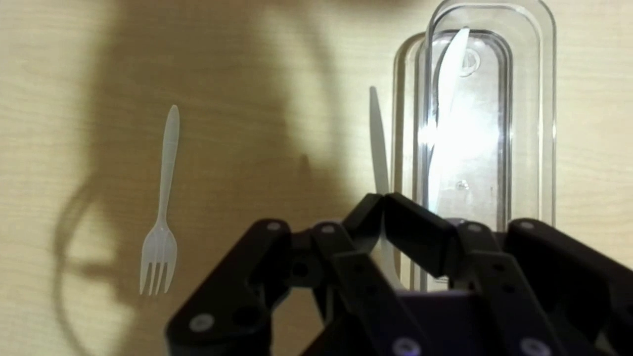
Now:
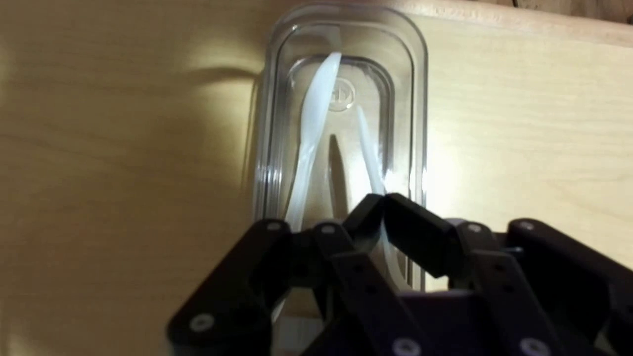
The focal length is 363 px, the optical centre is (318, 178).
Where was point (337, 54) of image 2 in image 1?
[466, 29]
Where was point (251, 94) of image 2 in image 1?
[393, 66]
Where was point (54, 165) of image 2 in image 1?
[249, 130]
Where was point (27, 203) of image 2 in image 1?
[233, 160]
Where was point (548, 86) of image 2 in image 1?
out of view
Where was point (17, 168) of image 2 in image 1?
[222, 134]
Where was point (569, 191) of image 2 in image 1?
out of view
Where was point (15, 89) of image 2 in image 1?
[212, 73]
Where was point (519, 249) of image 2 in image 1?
on the gripper
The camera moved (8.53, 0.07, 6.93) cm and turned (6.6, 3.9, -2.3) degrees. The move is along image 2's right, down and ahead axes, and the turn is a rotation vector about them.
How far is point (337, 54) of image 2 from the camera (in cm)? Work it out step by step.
Same point in image 1: (466, 29)
Lens distortion: small
With the camera's turn undone = (466, 29) rotated by (-6.6, -3.9, 2.3) degrees = (438, 84)
Shift in x = 438 - 337 = 101 px
Pixels from centre = 438 - 318 = 120 px
Depth = (focal length * move right - pixels from centre * move ahead) / shift = (363 * 8.53 - 120 * 6.93) / 101 = (3096.39 - 831.6) / 101 = 2264.79 / 101 = 22.4 cm
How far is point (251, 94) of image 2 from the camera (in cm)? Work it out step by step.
Same point in image 1: (393, 66)
Lens distortion: small
With the camera's turn undone = (393, 66) rotated by (-6.6, -3.9, 2.3) degrees = (369, 114)
Shift in x = 369 - 251 = 118 px
Pixels from centre = 369 - 318 = 51 px
Depth = (focal length * move right - pixels from centre * move ahead) / shift = (363 * 8.53 - 51 * 6.93) / 118 = (3096.39 - 353.43) / 118 = 2742.96 / 118 = 23.2 cm
